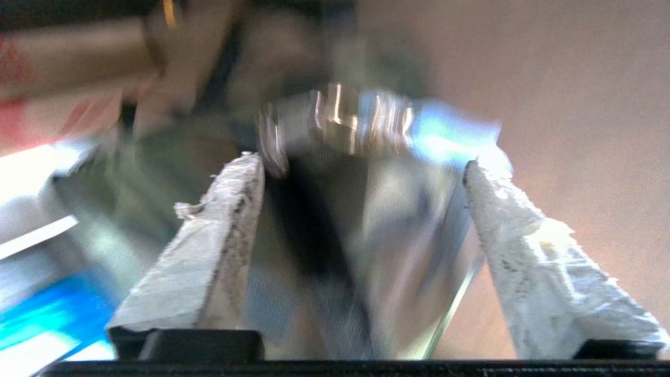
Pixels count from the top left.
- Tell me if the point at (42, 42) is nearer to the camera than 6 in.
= No.
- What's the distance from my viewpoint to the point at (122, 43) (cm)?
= 41.7
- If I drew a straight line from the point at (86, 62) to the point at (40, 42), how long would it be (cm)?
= 4.1
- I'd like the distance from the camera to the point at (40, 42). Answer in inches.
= 13.9
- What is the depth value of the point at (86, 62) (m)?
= 0.385
